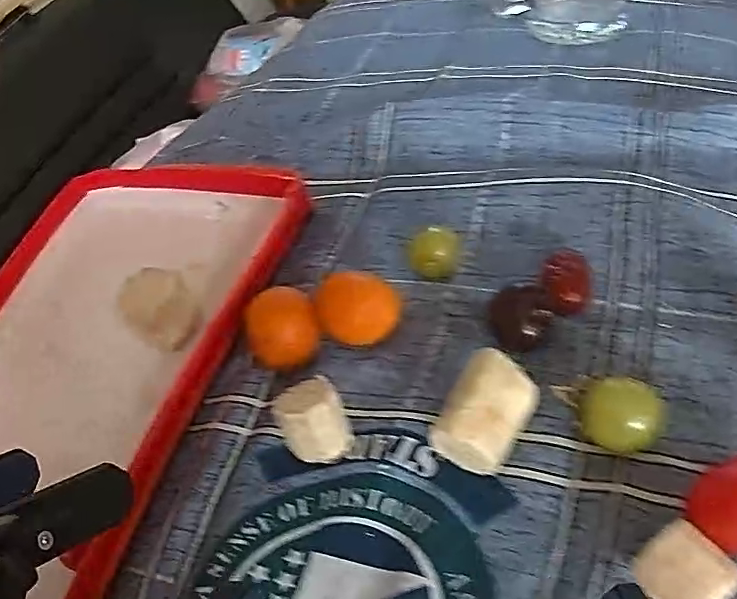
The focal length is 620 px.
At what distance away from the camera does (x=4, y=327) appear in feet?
1.194

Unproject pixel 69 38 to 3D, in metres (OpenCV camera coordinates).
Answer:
(-0.582, -0.537, 1.031)

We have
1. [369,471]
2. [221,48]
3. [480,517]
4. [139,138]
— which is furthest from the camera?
[139,138]

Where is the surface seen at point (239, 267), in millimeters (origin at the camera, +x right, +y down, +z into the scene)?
(-70, -19, 332)

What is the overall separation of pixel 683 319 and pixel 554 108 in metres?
0.150

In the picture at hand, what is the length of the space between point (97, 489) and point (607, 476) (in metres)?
0.165

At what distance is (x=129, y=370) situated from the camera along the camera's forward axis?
0.304 meters

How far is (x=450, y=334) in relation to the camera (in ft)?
0.841

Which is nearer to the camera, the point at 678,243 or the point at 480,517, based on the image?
the point at 480,517

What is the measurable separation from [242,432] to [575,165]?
0.213 m

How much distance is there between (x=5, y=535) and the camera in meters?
0.127

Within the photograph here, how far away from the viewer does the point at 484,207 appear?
0.303 m

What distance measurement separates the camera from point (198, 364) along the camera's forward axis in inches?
10.24

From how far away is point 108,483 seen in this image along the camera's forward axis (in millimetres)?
167

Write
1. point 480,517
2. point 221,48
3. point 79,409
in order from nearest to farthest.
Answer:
point 480,517 → point 79,409 → point 221,48

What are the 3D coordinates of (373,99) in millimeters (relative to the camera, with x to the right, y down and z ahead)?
(1, -146, 431)

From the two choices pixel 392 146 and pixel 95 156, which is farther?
pixel 95 156

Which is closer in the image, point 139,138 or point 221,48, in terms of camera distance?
point 221,48

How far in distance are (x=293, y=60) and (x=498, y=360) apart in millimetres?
409

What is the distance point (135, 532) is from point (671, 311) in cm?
24.4

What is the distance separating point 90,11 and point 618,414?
49.61 inches

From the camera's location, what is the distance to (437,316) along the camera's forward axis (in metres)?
0.265

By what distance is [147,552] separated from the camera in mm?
230
